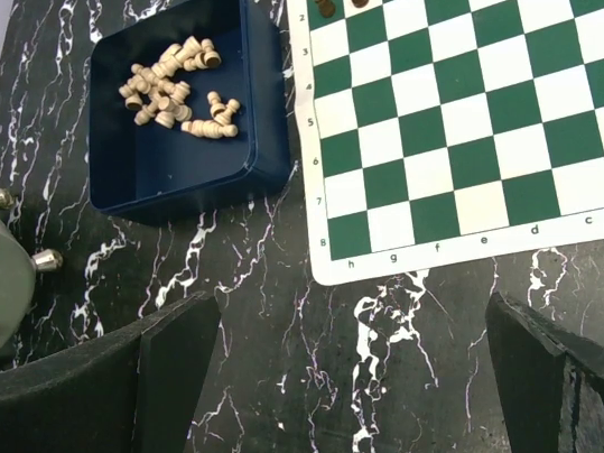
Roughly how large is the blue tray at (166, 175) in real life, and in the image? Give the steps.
Actual span: about 19.7 cm
Edge pixels: (175, 6), (192, 214)
Span in pixels = sqrt((192 - 175)^2 + (214 - 6)^2) = 209 px
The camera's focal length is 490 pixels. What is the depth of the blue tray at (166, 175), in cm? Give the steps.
Distance = focal length * actual span / span in pixels = 490 * 19.7 / 209 = 46.2 cm
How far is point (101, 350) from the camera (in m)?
0.10
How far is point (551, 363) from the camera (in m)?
0.10
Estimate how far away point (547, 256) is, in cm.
35.1
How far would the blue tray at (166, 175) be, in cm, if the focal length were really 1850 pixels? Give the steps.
Distance = focal length * actual span / span in pixels = 1850 * 19.7 / 209 = 174.4 cm
